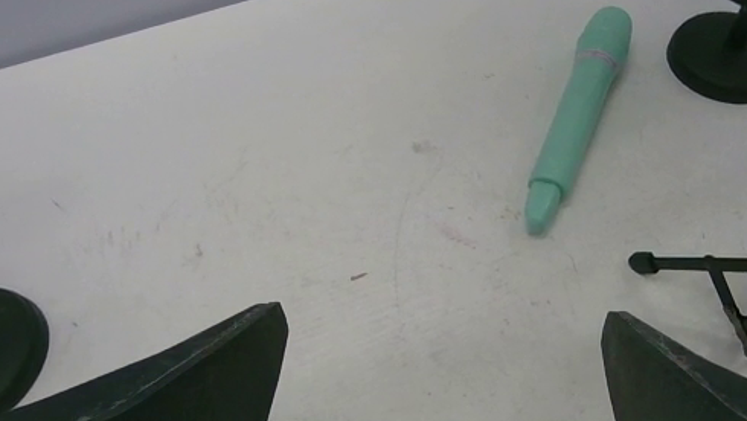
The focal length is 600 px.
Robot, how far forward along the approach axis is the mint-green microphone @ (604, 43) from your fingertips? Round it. 38 cm
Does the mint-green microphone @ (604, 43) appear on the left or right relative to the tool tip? Right
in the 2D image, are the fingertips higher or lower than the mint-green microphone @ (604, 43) Lower
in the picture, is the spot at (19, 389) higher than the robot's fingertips No
